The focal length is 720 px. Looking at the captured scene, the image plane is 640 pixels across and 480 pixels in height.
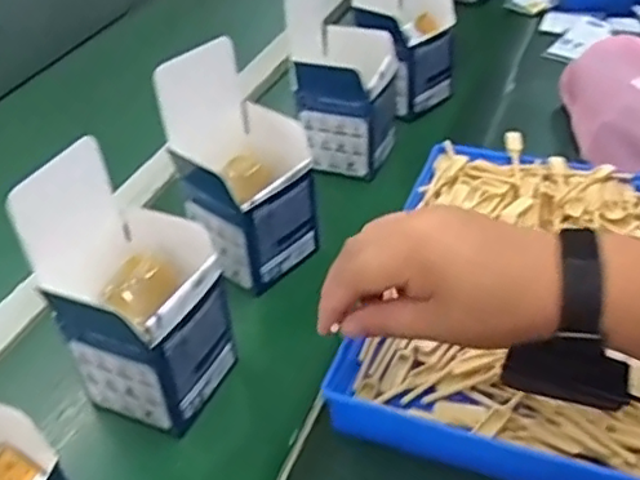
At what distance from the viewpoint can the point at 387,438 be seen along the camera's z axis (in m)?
0.471

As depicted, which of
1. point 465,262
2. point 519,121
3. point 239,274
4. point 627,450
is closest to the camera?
point 465,262

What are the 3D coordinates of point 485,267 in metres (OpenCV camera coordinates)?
(0.088, 0.015, 0.382)

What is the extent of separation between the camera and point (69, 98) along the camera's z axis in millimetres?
1141

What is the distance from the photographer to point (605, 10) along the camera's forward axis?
3.066ft

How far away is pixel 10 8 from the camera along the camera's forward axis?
110.8 centimetres

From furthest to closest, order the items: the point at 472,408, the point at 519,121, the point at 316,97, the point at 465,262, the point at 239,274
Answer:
1. the point at 519,121
2. the point at 316,97
3. the point at 239,274
4. the point at 472,408
5. the point at 465,262

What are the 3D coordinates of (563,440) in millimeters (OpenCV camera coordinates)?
(151, 125, 444)

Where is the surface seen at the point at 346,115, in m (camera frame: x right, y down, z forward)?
(0.025, -0.119, 0.685)

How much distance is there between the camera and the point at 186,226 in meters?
0.489

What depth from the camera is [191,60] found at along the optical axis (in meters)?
0.543

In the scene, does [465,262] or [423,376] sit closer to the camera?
[465,262]

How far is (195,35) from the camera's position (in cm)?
124.0

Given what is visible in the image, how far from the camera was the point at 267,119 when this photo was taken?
604 mm

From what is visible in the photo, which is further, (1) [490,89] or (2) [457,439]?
(1) [490,89]

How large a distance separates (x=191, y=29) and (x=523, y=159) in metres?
0.773

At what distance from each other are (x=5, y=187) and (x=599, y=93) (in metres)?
0.913

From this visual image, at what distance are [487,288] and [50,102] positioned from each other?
94.3cm

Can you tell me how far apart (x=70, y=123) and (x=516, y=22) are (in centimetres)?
69.9

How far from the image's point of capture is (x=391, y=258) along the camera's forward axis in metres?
0.384

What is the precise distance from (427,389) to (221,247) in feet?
0.682

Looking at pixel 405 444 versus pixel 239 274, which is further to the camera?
pixel 239 274

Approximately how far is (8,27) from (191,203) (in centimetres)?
67.6
